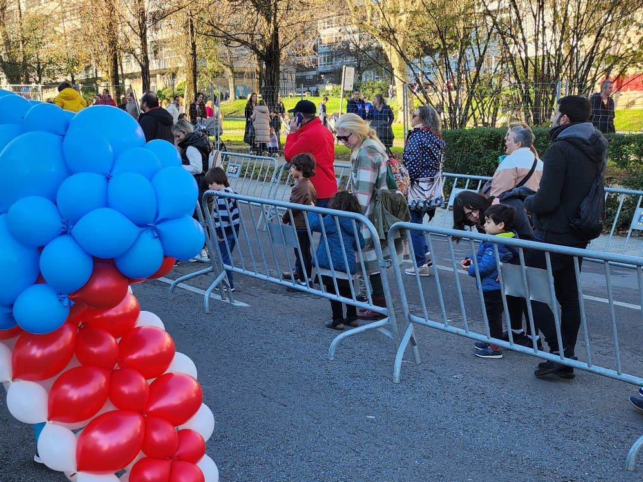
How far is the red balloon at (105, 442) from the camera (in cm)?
333.6
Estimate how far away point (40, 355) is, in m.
3.371
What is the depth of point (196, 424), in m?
3.678
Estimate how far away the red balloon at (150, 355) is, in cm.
349.0
